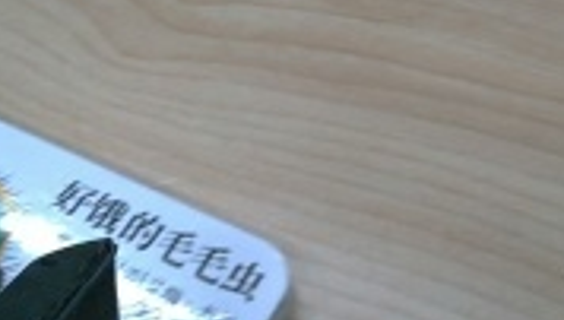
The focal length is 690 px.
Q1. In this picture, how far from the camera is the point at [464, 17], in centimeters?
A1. The camera is 18.7 centimeters from the point at [464, 17].

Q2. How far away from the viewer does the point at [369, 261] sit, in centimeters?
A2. That's 14.7 centimeters.

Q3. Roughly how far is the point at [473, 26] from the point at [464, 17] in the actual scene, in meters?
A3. Somewhere around 0.004 meters.

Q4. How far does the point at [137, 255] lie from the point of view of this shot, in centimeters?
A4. Roughly 13.9 centimeters from the viewpoint.

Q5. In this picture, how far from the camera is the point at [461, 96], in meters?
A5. 0.171 meters from the camera.

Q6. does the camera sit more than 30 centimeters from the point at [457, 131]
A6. No.

